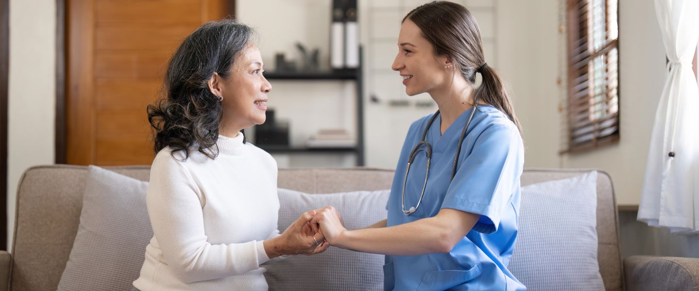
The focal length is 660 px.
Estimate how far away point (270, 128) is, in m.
3.965
